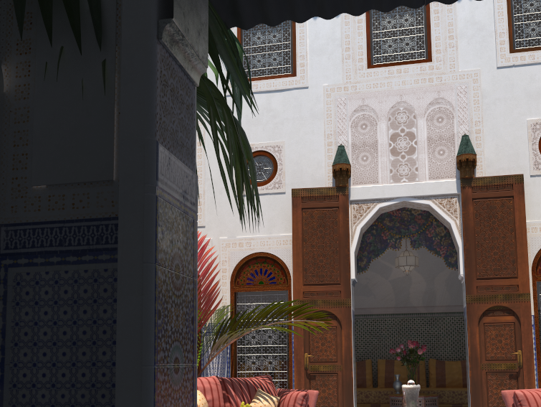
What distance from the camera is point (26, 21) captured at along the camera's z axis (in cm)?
199

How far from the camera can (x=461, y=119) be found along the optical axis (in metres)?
6.34

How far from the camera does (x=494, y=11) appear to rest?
6.54m

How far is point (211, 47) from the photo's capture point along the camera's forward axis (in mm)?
2156

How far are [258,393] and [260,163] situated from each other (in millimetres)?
4552

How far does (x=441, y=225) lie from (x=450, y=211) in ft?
1.01

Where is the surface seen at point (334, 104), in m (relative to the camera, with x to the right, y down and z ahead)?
(0.67, -1.00, 6.67)

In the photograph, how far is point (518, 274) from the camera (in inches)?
228

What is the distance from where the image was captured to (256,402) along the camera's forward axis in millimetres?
5122

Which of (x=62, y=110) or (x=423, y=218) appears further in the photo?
(x=423, y=218)

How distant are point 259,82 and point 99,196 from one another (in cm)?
528

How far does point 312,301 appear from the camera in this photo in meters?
6.13

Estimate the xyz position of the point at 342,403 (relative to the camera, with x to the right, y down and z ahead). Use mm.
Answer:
(700, 1914, 5859)

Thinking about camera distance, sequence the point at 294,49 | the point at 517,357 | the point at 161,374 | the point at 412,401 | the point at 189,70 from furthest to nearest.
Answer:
the point at 294,49
the point at 517,357
the point at 412,401
the point at 189,70
the point at 161,374

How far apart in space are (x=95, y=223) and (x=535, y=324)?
5036mm

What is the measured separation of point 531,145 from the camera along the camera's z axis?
6132mm

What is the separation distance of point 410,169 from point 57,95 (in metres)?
4.87

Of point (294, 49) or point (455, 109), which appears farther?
point (294, 49)

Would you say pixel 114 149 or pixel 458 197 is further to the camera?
pixel 458 197

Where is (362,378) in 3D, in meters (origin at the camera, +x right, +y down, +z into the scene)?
(1.19, 2.25, 7.89)

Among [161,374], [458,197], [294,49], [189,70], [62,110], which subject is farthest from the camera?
[294,49]

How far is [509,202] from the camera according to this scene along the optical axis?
5.99m

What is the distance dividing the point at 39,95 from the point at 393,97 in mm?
5074
